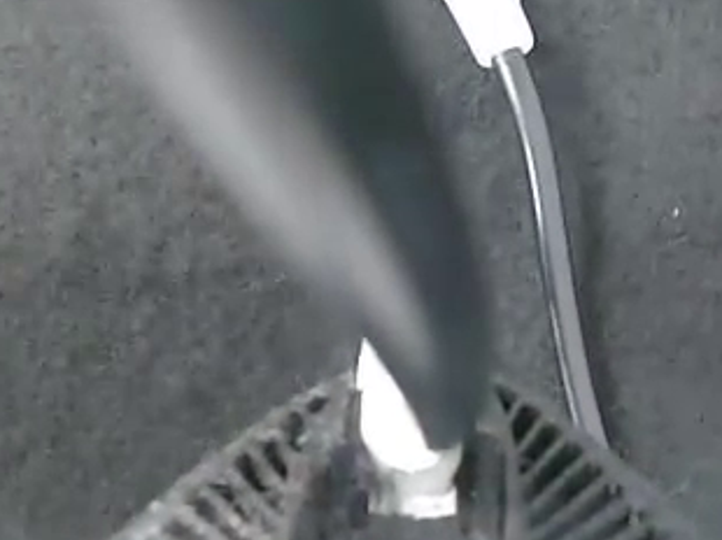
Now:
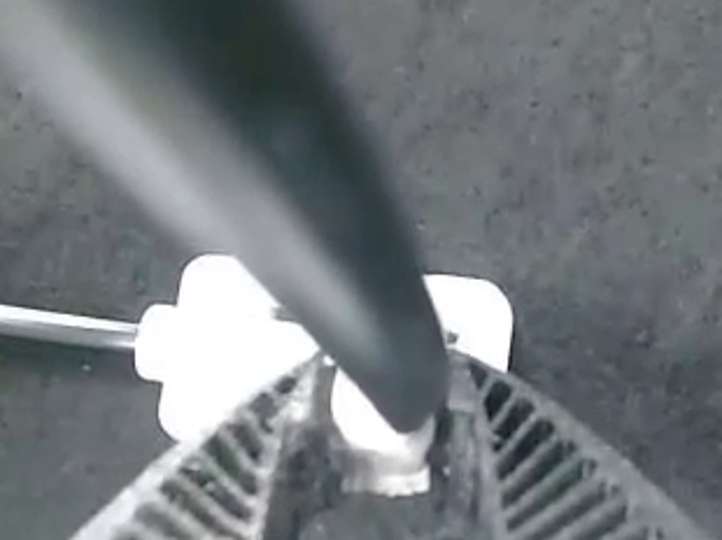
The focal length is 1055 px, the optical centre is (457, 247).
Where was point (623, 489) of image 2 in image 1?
on the gripper
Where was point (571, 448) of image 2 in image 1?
on the gripper
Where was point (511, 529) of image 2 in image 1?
on the gripper
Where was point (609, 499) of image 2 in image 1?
on the gripper
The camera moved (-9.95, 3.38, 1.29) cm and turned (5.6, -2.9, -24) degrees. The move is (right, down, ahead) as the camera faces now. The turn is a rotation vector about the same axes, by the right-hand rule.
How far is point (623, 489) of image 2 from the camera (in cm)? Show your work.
In image 1: it moves with the camera, so can't triangulate
Estimated depth ≈ 10.2 cm
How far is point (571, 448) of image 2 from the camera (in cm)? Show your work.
In image 1: it moves with the camera, so can't triangulate
Estimated depth ≈ 11.0 cm
